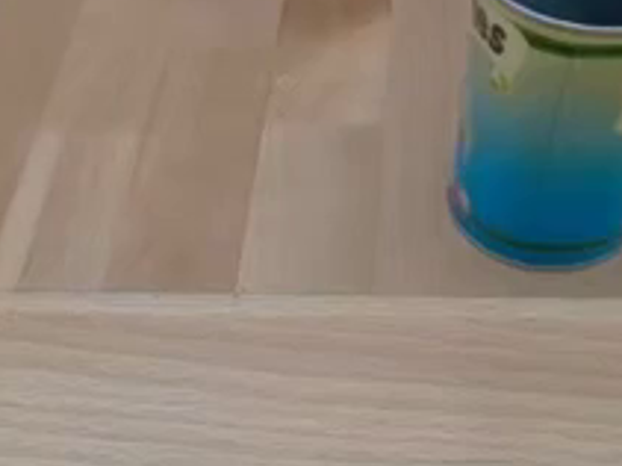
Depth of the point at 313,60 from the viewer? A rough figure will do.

41 centimeters

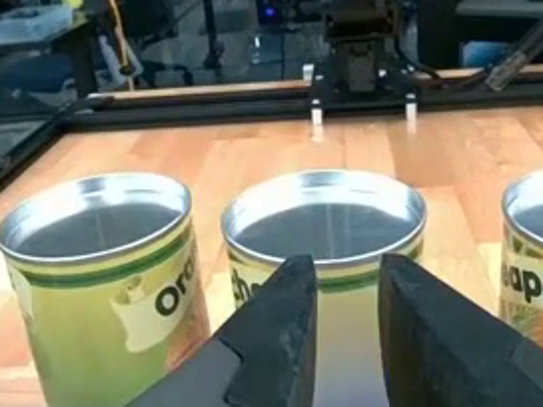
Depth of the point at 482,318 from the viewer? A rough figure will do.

8 centimeters

